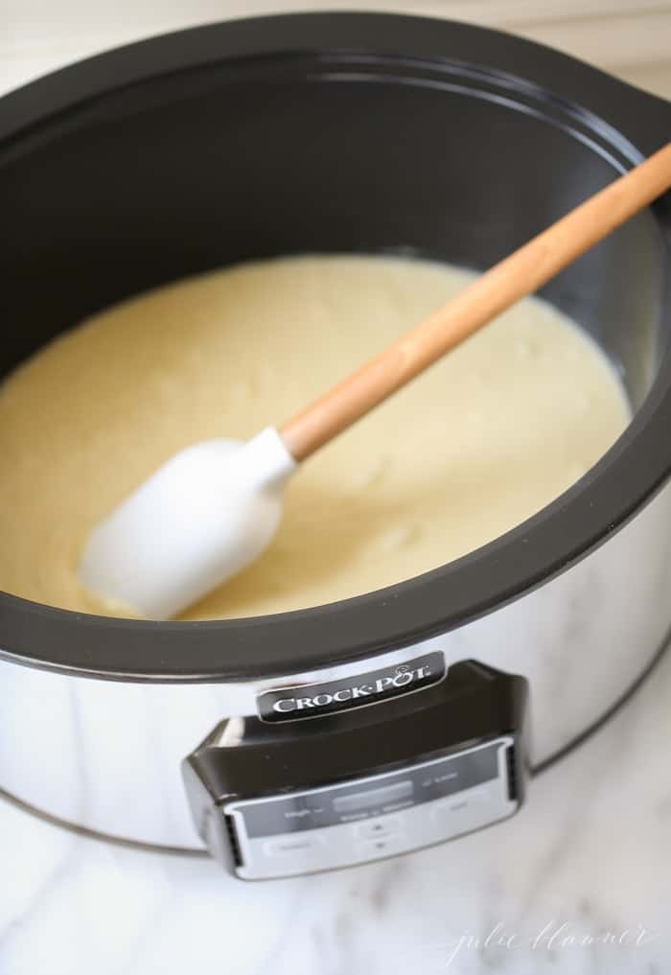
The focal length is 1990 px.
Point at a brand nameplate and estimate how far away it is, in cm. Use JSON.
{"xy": [350, 689], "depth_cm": 72.1}
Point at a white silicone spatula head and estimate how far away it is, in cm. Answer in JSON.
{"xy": [190, 524], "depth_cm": 85.0}
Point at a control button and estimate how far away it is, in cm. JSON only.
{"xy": [292, 846], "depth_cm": 78.5}
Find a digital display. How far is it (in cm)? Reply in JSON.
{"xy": [374, 798], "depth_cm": 77.1}
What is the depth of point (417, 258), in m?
1.042
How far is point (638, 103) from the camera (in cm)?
88.4
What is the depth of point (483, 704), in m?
0.759
